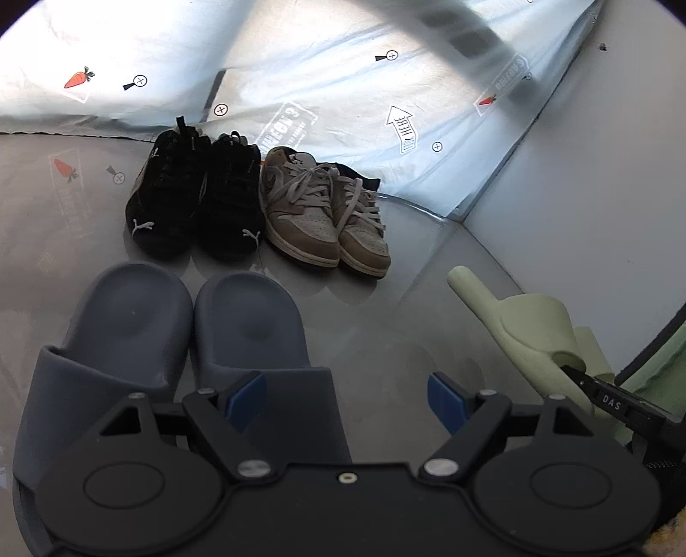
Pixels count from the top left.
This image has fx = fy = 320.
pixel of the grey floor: x=386, y=334
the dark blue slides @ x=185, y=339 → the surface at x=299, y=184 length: 10.6 in
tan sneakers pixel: x=326, y=219
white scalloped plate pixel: not in view
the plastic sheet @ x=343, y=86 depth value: 22.3 in
